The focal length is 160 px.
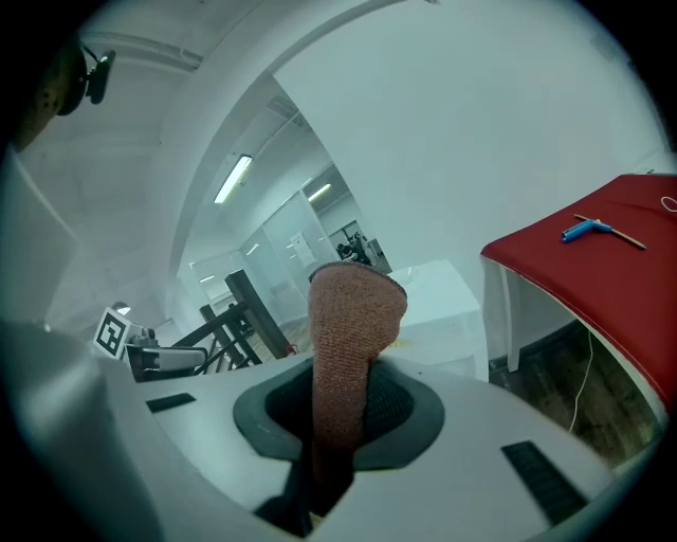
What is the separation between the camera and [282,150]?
99.73 inches

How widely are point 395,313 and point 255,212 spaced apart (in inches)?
157.64

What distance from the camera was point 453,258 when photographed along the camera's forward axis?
56.2 centimetres

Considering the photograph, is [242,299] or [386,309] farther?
[242,299]

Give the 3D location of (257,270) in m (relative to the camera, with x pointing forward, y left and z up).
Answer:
(3.971, 2.239, 0.045)

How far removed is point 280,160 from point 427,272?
3413 mm

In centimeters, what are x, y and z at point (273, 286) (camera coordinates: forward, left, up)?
(392.9, 175.8, -36.7)

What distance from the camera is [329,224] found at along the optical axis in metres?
6.14

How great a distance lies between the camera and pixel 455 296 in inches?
9.66

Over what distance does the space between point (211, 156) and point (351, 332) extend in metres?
3.40

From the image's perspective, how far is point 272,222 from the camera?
10.664 feet

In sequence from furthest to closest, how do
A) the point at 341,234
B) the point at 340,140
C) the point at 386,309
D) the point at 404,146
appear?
1. the point at 341,234
2. the point at 340,140
3. the point at 404,146
4. the point at 386,309

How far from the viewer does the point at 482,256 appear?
1.676 feet

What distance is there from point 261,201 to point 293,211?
862 millimetres

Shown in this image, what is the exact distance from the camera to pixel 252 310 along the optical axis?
1.27m

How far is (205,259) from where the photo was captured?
3.22m

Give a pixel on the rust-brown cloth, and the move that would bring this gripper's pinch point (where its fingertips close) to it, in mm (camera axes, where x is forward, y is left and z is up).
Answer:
[355,319], offset (-25, -15, 28)
